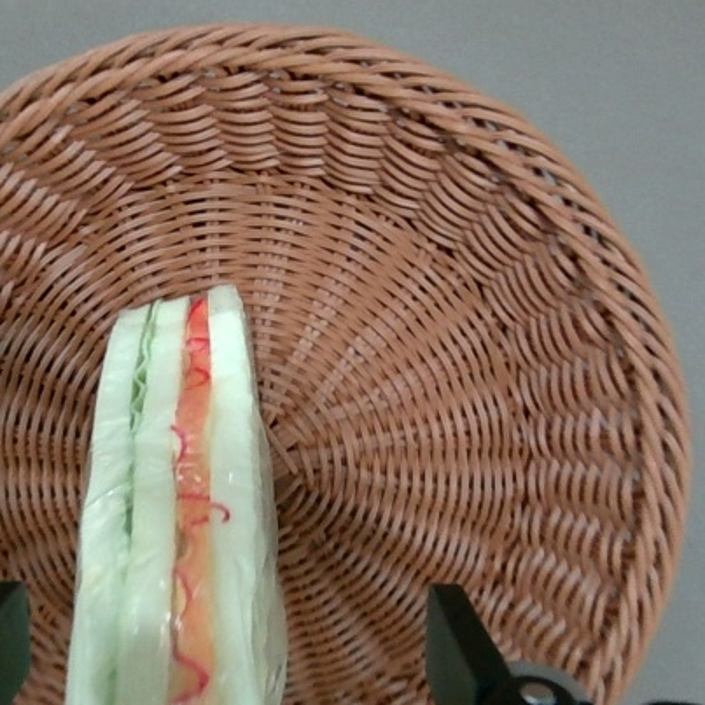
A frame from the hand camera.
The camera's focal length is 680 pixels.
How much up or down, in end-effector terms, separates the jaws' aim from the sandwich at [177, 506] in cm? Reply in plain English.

In the gripper's frame, the sandwich at [177, 506]'s up/down displacement from the approach line is 1.2 cm up.

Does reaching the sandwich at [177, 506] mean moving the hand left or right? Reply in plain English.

In this image, the sandwich at [177, 506] sits on the gripper's left.

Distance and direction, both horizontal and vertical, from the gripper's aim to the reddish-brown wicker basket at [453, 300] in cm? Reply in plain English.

Depth aside, aligning with the reddish-brown wicker basket at [453, 300] needs a move of 7.7 cm right and 6.5 cm up.

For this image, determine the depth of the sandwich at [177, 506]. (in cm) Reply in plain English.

The sandwich at [177, 506] is at a depth of 18.7 cm.

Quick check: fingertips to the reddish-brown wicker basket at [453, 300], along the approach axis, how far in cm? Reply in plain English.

The forward offset of the reddish-brown wicker basket at [453, 300] from the gripper's fingertips along the gripper's pointing direction is 10.4 cm.

